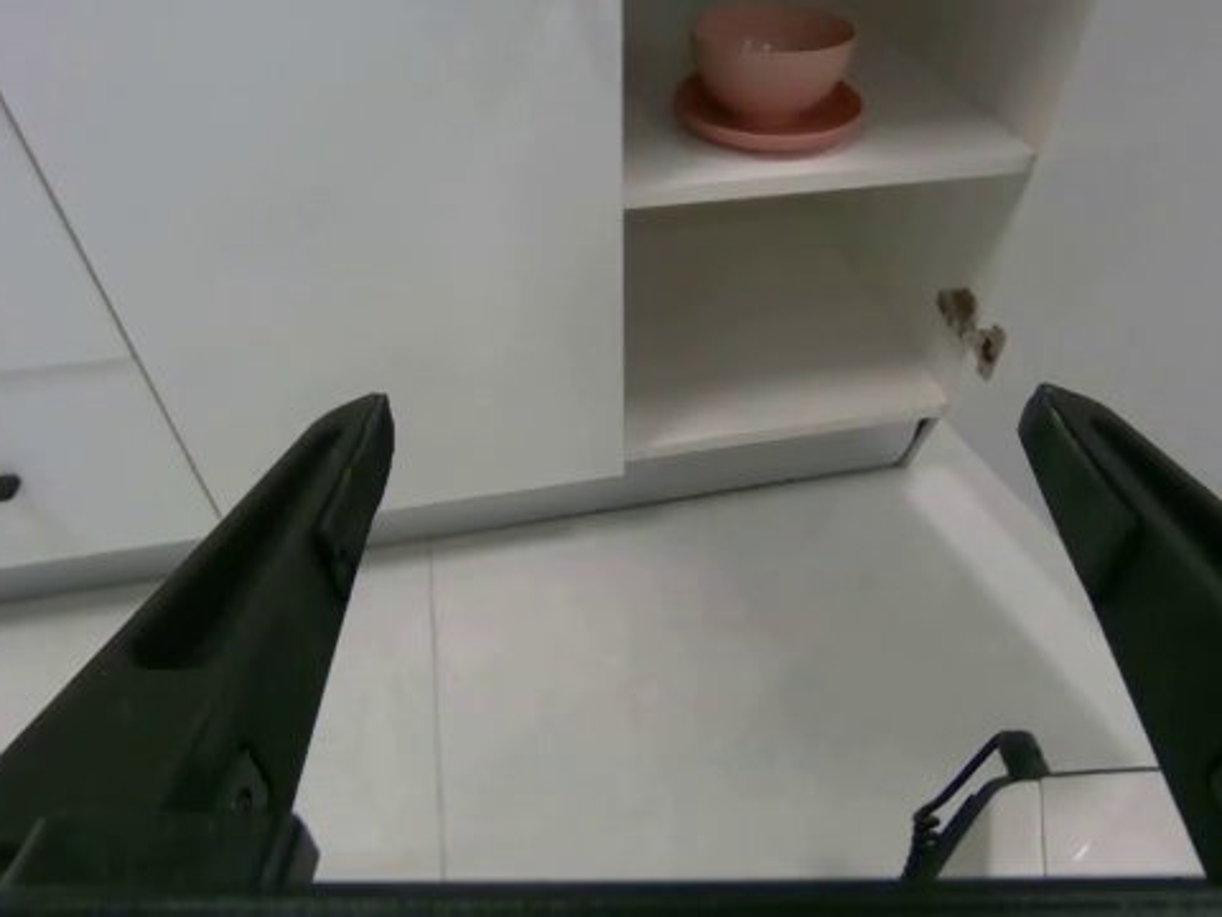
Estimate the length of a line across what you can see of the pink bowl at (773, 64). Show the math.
Physical span ≈ 11.6 cm
Edge pixels: (698, 64), (846, 64)
Span in pixels = 846 − 698 = 148 px
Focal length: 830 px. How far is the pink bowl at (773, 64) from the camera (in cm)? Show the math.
Depth = focal length × physical span ÷ span in pixels = 830 × 11.6 ÷ 148 = 65.1 cm
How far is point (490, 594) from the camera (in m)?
0.798
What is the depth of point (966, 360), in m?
0.805
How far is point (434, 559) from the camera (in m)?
0.826
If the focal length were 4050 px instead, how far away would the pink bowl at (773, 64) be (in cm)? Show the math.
Depth = focal length × physical span ÷ span in pixels = 4050 × 11.6 ÷ 148 = 317.4 cm
